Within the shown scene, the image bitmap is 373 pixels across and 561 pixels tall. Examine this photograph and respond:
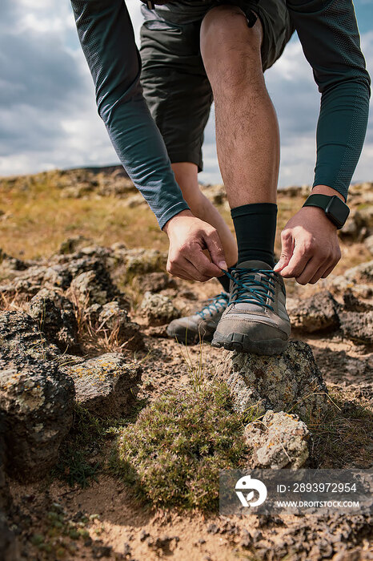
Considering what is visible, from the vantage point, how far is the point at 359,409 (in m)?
1.84

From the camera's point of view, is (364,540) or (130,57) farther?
(130,57)

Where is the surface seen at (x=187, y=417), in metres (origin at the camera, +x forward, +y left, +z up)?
(1.58, 0.00, -0.52)

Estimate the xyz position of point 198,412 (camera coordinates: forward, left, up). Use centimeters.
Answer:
(161, -5, -51)

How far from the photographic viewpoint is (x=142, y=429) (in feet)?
5.20

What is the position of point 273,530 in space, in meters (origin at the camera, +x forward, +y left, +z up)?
(1.28, -0.27, -0.77)

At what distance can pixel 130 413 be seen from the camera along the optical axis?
5.99ft

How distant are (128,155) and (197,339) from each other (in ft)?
4.09

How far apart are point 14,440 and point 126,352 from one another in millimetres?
1155

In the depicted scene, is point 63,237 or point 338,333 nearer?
point 338,333

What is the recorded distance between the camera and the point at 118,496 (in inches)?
55.2

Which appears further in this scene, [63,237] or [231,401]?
[63,237]

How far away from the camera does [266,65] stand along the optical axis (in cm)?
227

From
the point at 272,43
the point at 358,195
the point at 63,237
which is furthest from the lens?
the point at 358,195

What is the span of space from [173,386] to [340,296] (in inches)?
86.3

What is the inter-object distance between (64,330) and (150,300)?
2.71 ft

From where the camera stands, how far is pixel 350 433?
1.70 meters

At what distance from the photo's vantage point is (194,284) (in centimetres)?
402

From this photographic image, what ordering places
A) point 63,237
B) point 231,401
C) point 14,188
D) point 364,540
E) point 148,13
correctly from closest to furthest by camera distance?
point 364,540 < point 231,401 < point 148,13 < point 63,237 < point 14,188

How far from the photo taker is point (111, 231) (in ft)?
21.9

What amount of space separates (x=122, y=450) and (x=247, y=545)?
54 centimetres

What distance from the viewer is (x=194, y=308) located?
3.21 metres

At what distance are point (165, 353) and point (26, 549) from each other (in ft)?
4.70
